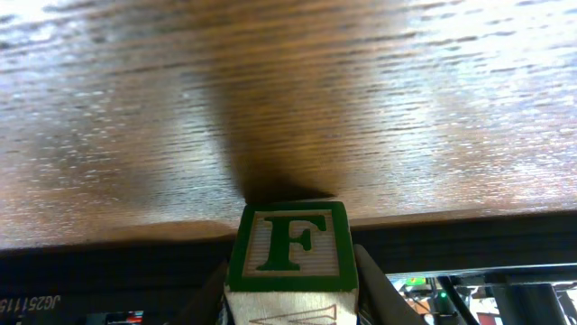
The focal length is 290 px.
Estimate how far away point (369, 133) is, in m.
0.05
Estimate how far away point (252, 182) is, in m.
0.07
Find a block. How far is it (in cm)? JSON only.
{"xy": [291, 283], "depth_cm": 6.6}
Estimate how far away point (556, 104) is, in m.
0.05
